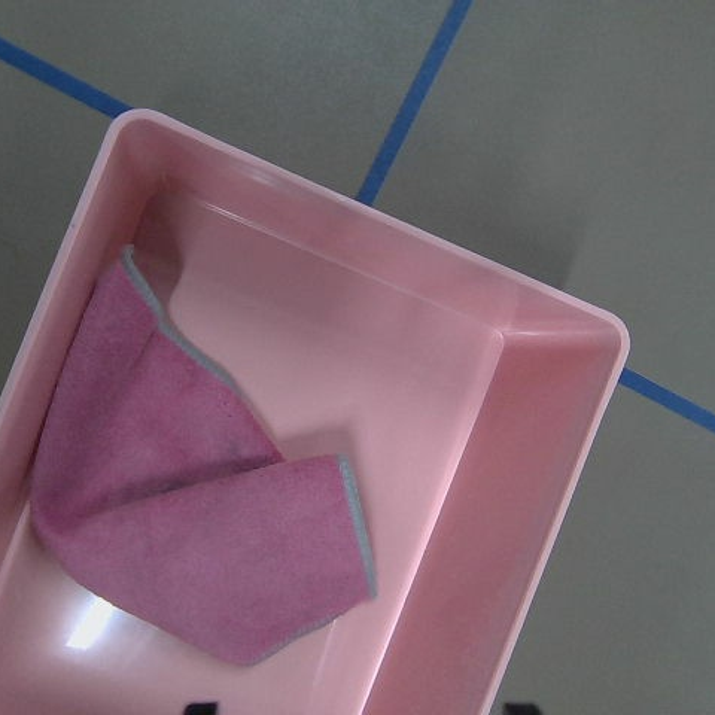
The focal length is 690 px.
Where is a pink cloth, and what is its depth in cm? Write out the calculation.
Pixel: (170, 505)
Endpoints: (61, 373), (318, 626)
Apparent span = √((318 − 61)² + (626 − 373)²) = 361 px
Physical span ≈ 19.7 cm
Depth = focal length × physical span ÷ apparent span = 690 × 19.7 ÷ 361 = 37.7 cm
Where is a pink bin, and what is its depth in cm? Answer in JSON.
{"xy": [379, 343], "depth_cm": 39.6}
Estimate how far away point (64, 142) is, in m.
0.368
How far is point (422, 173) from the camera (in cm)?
39.7
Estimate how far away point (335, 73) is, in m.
0.387
